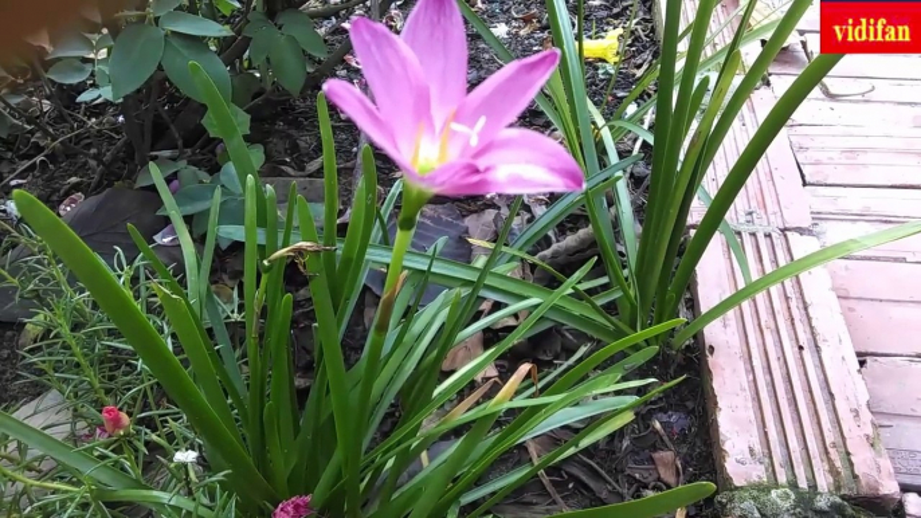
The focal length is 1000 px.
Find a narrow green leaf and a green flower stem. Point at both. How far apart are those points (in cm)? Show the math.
Narrow green leaf: at (145, 344), depth ≈ 41.6 cm
Green flower stem: at (387, 309), depth ≈ 41.3 cm
Offset in the image plane ≈ 10.2 cm
Depth offset = 41.6 - 41.3 = 0.3 cm
Straight-line distance = √(offset in the image plane² + depth offset²) = √(10.2² + 0.3²) = 10.2 cm
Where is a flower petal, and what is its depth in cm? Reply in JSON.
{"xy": [394, 81], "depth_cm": 37.7}
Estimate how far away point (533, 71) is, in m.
0.383
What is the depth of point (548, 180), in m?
0.359
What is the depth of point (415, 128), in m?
0.384
